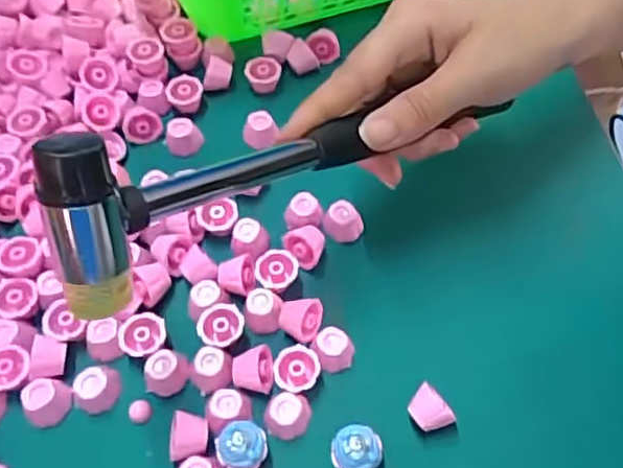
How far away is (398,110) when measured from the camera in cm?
26.3

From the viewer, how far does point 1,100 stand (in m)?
0.37

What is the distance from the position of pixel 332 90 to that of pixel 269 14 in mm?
155

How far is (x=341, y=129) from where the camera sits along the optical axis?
264 millimetres

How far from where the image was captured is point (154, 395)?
0.968 ft

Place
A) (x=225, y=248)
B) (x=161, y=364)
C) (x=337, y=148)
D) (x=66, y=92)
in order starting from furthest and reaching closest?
(x=66, y=92)
(x=225, y=248)
(x=161, y=364)
(x=337, y=148)

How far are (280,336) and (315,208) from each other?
69 millimetres

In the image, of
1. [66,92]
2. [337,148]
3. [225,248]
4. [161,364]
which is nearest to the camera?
[337,148]

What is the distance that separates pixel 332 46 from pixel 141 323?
0.658 feet

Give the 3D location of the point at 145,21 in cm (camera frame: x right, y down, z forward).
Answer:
(-10.2, -13.1, 39.5)

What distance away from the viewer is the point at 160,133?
1.206ft

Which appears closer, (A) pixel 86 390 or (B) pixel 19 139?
(A) pixel 86 390

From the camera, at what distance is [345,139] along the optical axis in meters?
0.26

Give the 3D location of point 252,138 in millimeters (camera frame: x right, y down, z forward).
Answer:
(-33, -54, 359)

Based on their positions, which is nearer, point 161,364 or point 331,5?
point 161,364

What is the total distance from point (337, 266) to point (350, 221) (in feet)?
0.08

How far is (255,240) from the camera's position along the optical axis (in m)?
0.32

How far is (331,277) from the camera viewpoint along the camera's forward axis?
1.058 feet

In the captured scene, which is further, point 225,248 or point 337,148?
point 225,248

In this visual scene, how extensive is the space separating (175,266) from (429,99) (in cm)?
15.0

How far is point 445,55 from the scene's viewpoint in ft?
0.88

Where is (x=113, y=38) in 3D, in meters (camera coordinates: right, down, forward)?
(-0.117, -0.116, 0.381)
